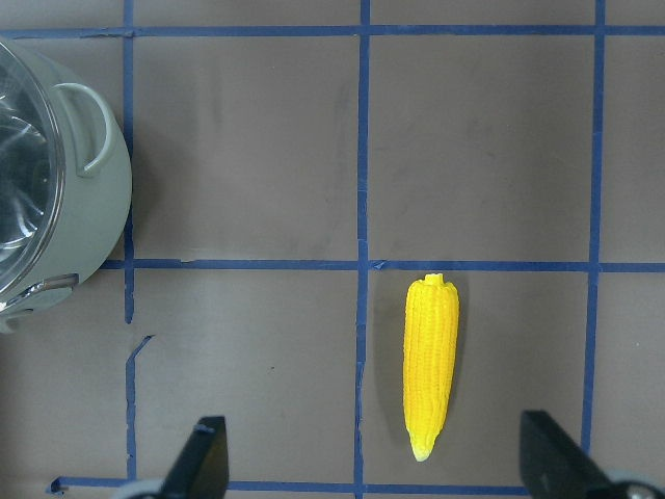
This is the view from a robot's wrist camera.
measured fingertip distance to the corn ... 31.3 cm
